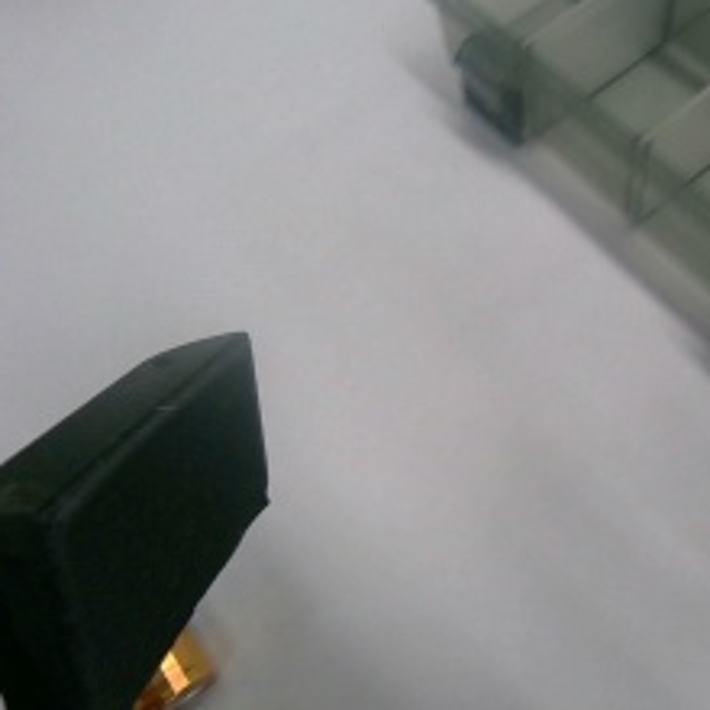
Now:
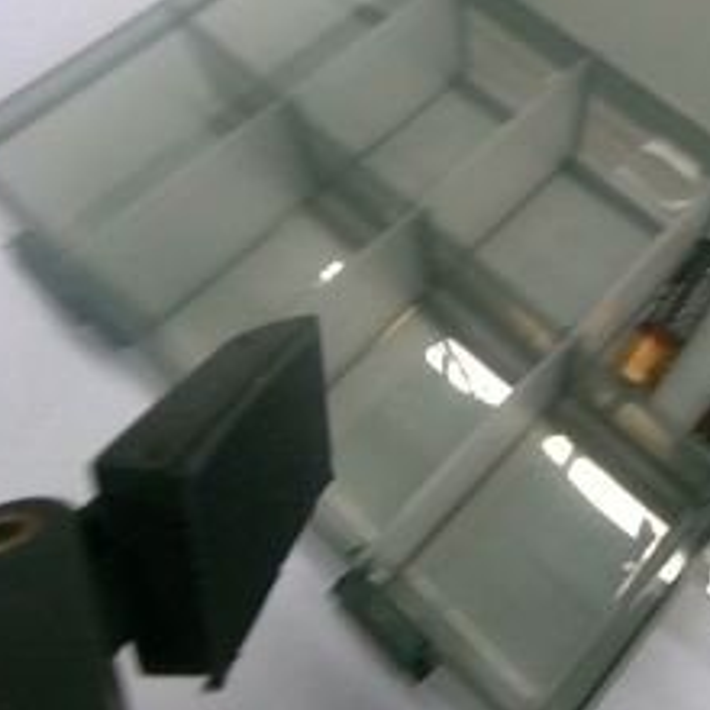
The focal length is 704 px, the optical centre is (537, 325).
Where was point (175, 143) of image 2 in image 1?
[538, 3]
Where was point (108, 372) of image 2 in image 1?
[497, 167]
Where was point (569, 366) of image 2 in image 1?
out of view
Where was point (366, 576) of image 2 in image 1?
out of view
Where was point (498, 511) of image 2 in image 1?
out of view
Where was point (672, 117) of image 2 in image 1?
out of view
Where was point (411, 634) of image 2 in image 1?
out of view
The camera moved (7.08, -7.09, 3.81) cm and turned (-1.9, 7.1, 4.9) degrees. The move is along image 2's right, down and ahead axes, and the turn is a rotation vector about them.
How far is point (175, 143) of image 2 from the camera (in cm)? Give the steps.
In image 1: (538, 3)
Lens distortion: small
Without the rotation = (538, 3) rotated by (1.9, -7.1, -4.9) degrees = (420, -24)
Shift in x = 420 - 175 = 245 px
Pixels from centre = 420 - 537 = -117 px
Depth = (focal length * move right - pixels from centre * move ahead) / shift = (704 * 7.08 - (-117) * 3.81) / 245 = (4984.32 - (-445.77)) / 245 = 5430.09 / 245 = 22.2 cm
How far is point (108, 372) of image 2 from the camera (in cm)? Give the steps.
In image 1: (497, 167)
Lens distortion: small
Without the rotation = (497, 167) rotated by (1.9, -7.1, -4.9) degrees = (393, 147)
Shift in x = 393 - 108 = 285 px
Pixels from centre = 393 - 537 = -144 px
Depth = (focal length * move right - pixels from centre * move ahead) / shift = (704 * 7.08 - (-144) * 3.81) / 285 = (4984.32 - (-548.64)) / 285 = 5532.96 / 285 = 19.4 cm
